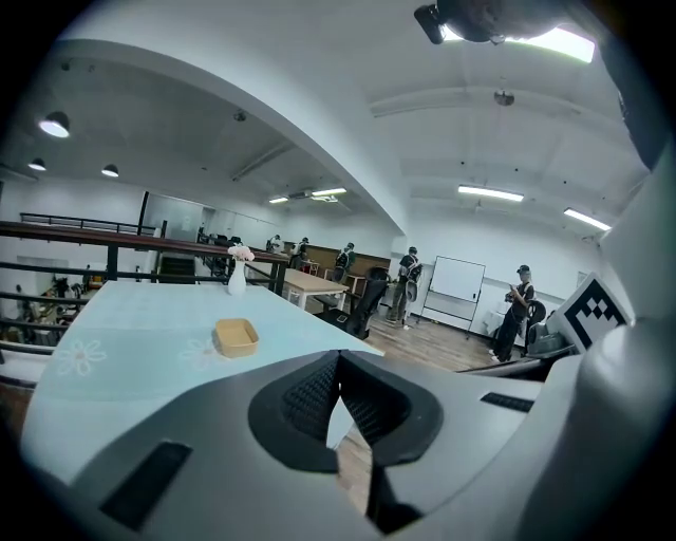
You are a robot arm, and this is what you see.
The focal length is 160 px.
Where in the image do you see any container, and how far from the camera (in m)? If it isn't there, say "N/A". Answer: (235, 336), 0.46 m
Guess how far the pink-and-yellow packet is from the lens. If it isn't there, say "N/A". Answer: N/A
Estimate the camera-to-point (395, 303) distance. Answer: 3.49 m
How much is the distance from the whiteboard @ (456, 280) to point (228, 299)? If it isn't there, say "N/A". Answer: 4.56 m
